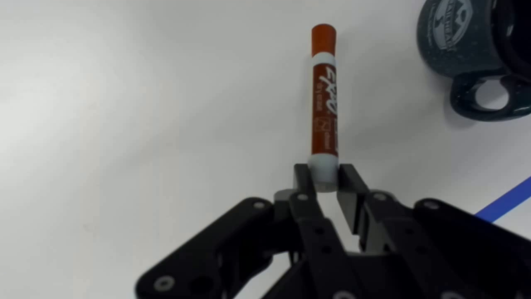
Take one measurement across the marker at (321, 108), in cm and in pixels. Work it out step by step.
Physical size ≈ 1.5 cm
Opposite edges: (312, 108), (337, 108)
Apparent size = 337 - 312 = 25 px
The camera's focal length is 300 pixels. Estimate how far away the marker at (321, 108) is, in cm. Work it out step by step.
Depth = focal length × physical size / apparent size = 300 × 1.5 / 25 = 18.0 cm
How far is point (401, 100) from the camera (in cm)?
29.8
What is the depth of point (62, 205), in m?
0.277
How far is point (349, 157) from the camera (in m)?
0.303
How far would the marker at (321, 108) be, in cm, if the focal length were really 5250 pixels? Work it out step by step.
Depth = focal length × physical size / apparent size = 5250 × 1.5 / 25 = 315.0 cm
